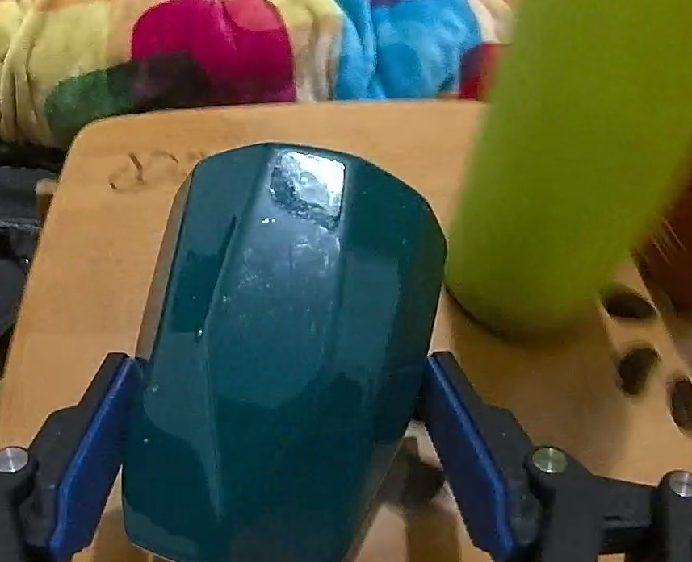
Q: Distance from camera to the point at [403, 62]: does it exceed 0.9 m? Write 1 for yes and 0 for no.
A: 0
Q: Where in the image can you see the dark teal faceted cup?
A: [288, 359]
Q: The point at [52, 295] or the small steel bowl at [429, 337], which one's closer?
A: This photo doesn't show any small steel bowl.
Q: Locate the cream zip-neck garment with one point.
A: The camera can't see the cream zip-neck garment from here.
